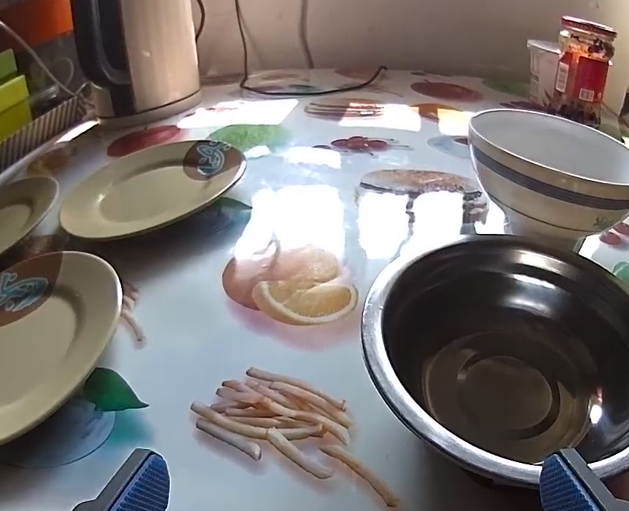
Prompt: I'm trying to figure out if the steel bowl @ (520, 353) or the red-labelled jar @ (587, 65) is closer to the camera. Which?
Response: The steel bowl is closer to the camera.

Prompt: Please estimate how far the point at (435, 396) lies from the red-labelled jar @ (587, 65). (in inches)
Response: I get 16.7 inches.

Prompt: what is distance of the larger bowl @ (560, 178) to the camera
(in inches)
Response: It's roughly 7.3 inches from the lens.

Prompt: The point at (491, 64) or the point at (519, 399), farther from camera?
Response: The point at (491, 64), I'd say.

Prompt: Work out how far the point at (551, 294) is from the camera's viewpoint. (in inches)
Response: The depth is 7.5 inches.

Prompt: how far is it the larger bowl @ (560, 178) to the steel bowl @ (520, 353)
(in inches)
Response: Looks like 3.3 inches.

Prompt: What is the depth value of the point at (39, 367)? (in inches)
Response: The depth is 7.8 inches.

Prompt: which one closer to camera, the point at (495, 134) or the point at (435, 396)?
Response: Closer: the point at (435, 396)

